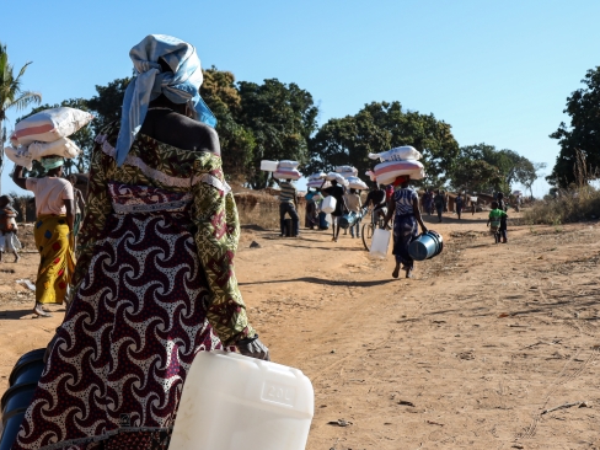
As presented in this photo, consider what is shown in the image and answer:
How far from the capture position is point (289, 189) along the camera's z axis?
23.3 meters

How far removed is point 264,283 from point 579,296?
4.78m

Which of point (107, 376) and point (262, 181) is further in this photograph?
point (262, 181)

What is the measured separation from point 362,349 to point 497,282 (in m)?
4.28

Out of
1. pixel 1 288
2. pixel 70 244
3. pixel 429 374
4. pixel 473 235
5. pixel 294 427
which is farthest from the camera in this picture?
pixel 473 235

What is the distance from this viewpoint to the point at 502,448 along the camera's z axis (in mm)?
3983

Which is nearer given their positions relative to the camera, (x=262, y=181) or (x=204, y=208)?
(x=204, y=208)

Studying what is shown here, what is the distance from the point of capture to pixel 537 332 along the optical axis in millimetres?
6728

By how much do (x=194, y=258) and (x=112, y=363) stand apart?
45 cm

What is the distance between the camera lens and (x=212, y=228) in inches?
103

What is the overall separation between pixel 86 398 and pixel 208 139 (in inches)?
38.5

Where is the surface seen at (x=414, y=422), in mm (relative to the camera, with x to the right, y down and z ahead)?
(640, 1118, 4526)

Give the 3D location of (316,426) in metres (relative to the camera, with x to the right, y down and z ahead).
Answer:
(0.09, 1.17, 4.57)

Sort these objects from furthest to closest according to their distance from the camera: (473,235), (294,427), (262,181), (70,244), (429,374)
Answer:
(262,181), (473,235), (70,244), (429,374), (294,427)

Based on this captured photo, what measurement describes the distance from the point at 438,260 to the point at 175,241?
1387 centimetres

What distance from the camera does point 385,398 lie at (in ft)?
16.6

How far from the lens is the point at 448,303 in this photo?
908 cm

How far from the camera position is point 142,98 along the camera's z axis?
268 centimetres

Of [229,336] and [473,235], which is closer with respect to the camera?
[229,336]

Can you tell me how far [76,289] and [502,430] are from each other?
2576 mm

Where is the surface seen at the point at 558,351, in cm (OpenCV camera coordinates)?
(186, 92, 594)

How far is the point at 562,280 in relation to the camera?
1000 centimetres

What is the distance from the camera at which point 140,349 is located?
2548 millimetres
